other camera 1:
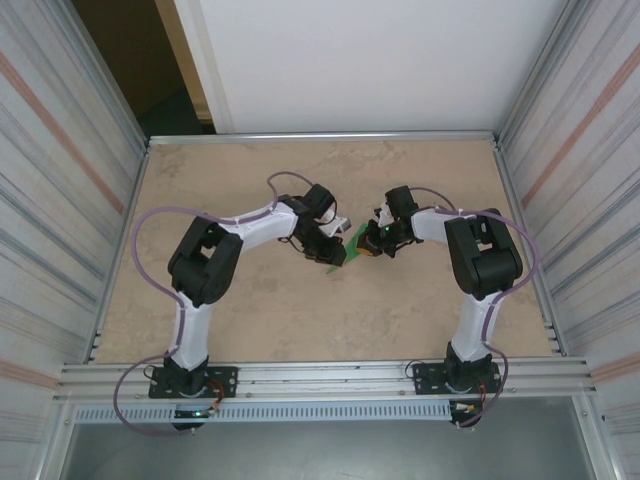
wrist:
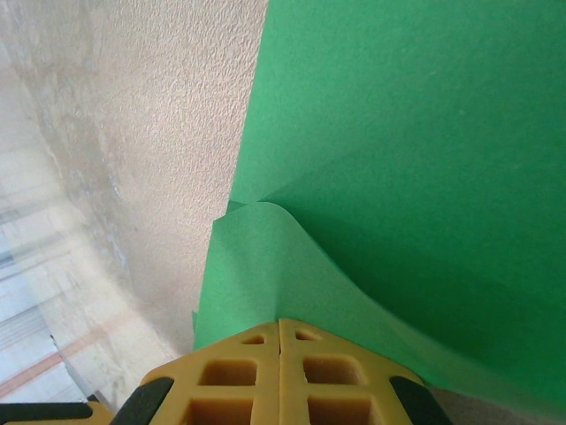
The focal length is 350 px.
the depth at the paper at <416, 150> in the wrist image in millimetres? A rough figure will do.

~53 millimetres

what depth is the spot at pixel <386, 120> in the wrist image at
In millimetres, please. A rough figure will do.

~54 millimetres

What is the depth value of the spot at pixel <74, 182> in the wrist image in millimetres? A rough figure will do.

~175 millimetres

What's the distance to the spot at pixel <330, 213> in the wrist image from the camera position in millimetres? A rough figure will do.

~68 millimetres

